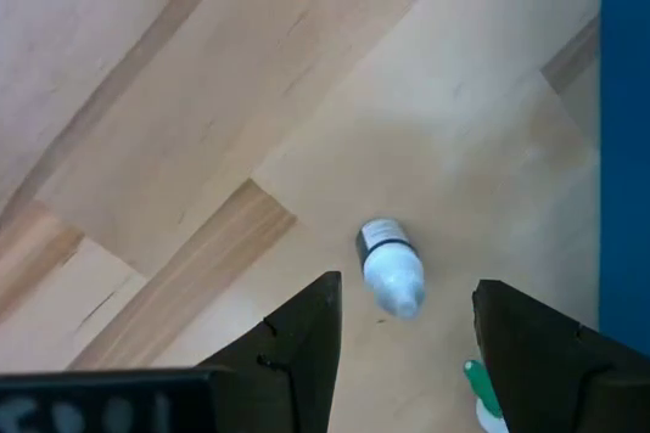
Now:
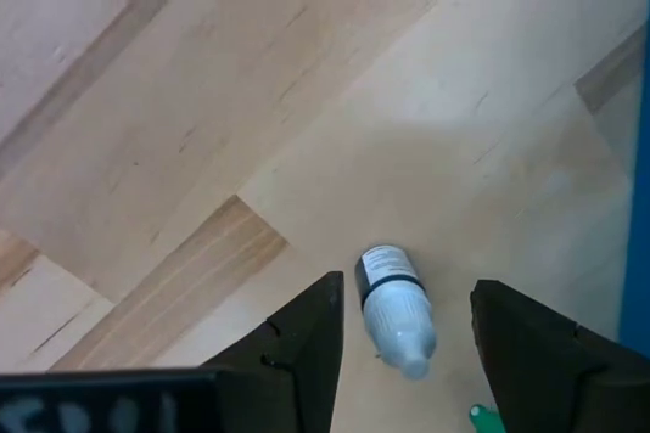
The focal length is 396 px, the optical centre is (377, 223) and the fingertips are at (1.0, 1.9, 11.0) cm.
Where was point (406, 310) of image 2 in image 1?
[399, 266]
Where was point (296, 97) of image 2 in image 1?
[298, 92]
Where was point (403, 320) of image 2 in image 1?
[396, 274]
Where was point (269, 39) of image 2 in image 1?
[275, 42]
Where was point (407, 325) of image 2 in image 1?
[399, 277]
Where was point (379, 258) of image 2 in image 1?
[376, 228]
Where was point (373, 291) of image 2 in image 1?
[371, 253]
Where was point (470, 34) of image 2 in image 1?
[445, 32]
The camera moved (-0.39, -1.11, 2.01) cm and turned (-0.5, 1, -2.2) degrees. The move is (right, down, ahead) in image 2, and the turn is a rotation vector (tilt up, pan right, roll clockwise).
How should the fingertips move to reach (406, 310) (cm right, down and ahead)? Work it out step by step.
In image 1: (399, 266)
Lens distortion: small
With the camera's turn undone = (399, 266) rotated by (0.5, -1, 2.2) degrees = (390, 263)
Shift in y = 263 - 310 = -47 px
Pixels from centre = 263 - 223 = 40 px
Depth = (focal length * move down - pixels from centre * move ahead) / shift = (396 * (-1.11) - 40 * 2.01) / (-47) = (-439.56 - 80.4) / (-47) = -519.96 / (-47) = 11.1 cm
Right of the camera = (x - centre x) * depth / focal length = (406 - 377) * 11.1 / 396 = 0.8 cm
Down from the camera = (y - centre y) * depth / focal length = (310 - 223) * 11.1 / 396 = 2.4 cm
Offset = (right, down, depth) - fingertips = (0.8, 2.4, 11.1) - (1.0, 1.9, 11.0) = (-0.2, 0.5, 0.1) cm
Between the fingers? yes
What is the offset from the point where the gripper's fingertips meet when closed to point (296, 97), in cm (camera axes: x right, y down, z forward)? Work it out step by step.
In image 1: (298, 92)
Lens distortion: small, but there's too little parallax to triangulate reliably
Depth: about 12.5 cm
Right of the camera = (x - centre x) * depth / focal length = (296 - 377) * 12.5 / 396 = -2.6 cm
Down from the camera = (y - centre y) * depth / focal length = (97 - 223) * 12.5 / 396 = -4.0 cm
Offset = (right, down, depth) - fingertips = (-2.6, -4.0, 12.5) - (1.0, 1.9, 11.0) = (-3.6, -5.9, 1.5) cm
Between the fingers? no
